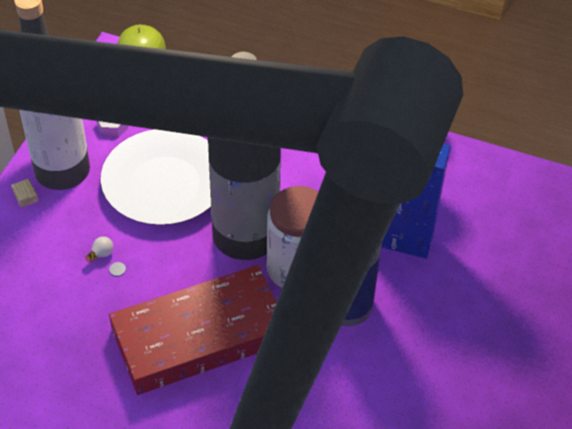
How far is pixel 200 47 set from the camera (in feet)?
10.118

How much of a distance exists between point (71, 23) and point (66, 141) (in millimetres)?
1720

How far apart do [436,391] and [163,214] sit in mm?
427

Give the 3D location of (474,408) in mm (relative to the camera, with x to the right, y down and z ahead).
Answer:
(222, 229, 1364)

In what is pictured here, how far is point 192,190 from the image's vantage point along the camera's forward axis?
5.110 ft

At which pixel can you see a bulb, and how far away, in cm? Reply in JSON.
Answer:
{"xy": [100, 248], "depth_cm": 147.2}

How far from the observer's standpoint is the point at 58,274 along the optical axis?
4.831 ft

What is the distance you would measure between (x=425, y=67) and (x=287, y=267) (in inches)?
30.83

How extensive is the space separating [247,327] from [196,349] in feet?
0.220

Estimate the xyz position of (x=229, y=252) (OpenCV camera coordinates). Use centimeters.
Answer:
(-7.3, 4.9, 148.7)

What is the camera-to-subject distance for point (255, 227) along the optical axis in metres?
1.441

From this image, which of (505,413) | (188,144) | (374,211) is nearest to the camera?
(374,211)

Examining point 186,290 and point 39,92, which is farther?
point 186,290

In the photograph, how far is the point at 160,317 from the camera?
4.565 feet

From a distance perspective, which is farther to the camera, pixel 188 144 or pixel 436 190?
pixel 188 144

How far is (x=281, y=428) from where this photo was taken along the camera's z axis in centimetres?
97.0

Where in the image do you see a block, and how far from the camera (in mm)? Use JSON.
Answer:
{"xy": [25, 193], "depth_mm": 1533}

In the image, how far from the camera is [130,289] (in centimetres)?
146.1

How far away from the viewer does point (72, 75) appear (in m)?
0.721
